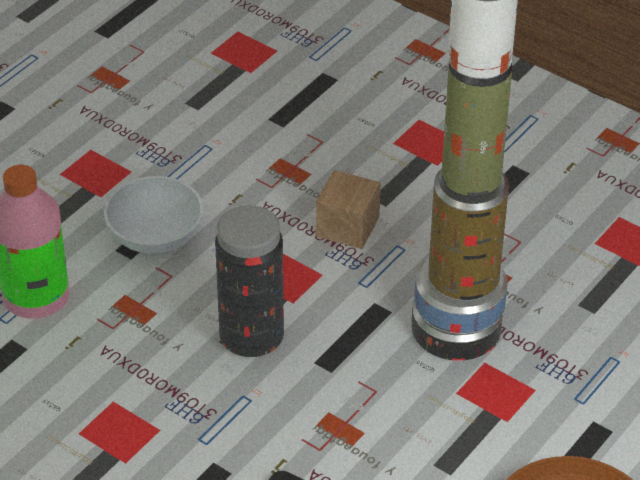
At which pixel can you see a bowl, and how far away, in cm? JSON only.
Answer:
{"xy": [153, 214], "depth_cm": 196.5}

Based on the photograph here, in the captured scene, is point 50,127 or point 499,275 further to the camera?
point 50,127

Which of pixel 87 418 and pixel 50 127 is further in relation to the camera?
pixel 50 127

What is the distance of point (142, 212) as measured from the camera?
6.445 feet

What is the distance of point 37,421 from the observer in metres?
1.778

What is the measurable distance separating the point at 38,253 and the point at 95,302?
0.321ft

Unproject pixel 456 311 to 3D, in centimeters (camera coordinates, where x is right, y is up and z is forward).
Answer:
(12.4, -6.5, 178.6)

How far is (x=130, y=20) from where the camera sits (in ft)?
7.189

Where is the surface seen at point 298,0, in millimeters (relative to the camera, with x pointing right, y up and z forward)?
(-24, 271, 2218)

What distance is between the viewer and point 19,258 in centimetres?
181.1

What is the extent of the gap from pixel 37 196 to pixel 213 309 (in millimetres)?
207

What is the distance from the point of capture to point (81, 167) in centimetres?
201.9

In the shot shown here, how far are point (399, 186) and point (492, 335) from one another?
24.3 centimetres

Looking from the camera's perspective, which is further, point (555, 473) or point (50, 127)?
point (50, 127)

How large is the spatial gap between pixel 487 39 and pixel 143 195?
1.667 feet

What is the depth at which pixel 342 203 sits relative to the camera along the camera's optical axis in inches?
75.26

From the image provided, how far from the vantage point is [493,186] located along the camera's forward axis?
1.707 m

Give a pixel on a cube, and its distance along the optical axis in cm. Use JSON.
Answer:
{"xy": [348, 209], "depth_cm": 190.6}

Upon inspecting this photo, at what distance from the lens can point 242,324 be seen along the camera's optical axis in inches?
70.73
